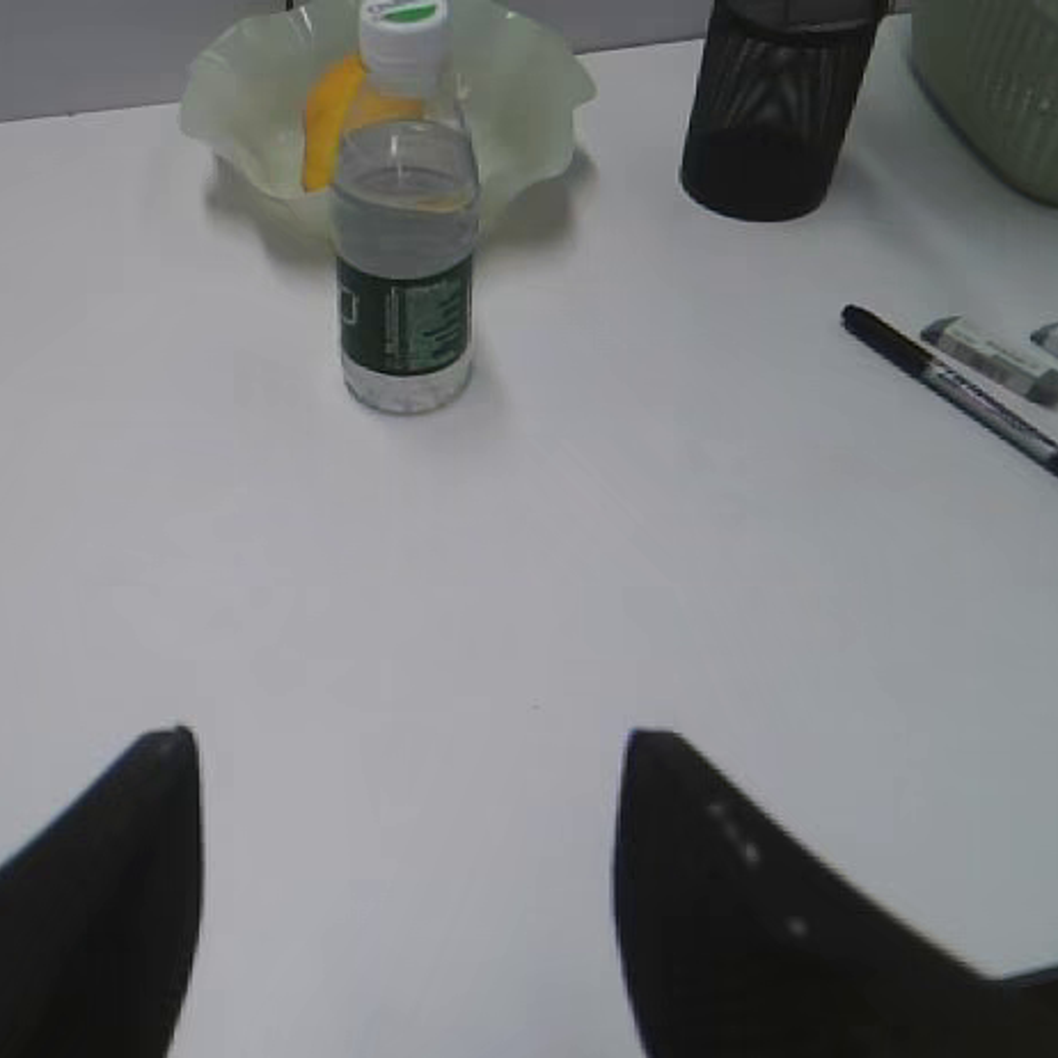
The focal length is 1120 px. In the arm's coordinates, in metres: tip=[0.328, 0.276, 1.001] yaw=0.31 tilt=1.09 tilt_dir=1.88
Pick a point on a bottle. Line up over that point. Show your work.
Bottle: at (404, 193)
Spot straight below the gripper: below the picture
Error right in the picture: about 0.004 m
Error up in the picture: about 0.314 m
Picture right, in the arm's axes = (cos(yaw), sin(yaw)) = (cos(0.31), sin(0.31)) = (0.952, 0.305)
Picture up, in the arm's axes = (-sin(yaw), cos(yaw)) = (-0.305, 0.952)
Move = error right * picture right + error up * picture up = 0.004 * (0.952, 0.305) + 0.314 * (-0.305, 0.952) = (-0.092, 0.300) m
Target = tip + move = (0.328, 0.276) + (-0.092, 0.300) = (0.236, 0.576) m
Distance to move = sqrt((-0.092)^2 + 0.300^2) = 0.314 m
Lined up before the move (within 0.02 m)? 0.314 >= 0.02, so no
